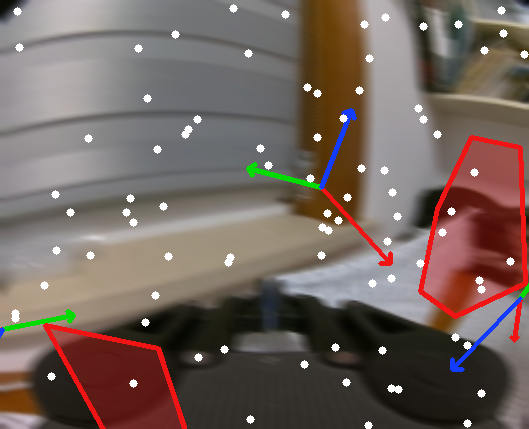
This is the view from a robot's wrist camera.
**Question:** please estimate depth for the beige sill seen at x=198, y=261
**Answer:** 26.9 cm.

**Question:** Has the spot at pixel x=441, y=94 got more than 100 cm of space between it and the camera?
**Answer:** No.

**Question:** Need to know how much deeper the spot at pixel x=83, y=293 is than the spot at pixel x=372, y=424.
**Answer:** 14.5 cm.

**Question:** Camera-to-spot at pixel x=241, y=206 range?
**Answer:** 41.2 cm.

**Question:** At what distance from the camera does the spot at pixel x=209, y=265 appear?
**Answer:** 26.3 cm.

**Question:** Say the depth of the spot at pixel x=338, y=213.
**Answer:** 40.7 cm.

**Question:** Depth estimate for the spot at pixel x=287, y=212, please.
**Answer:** 47.5 cm.

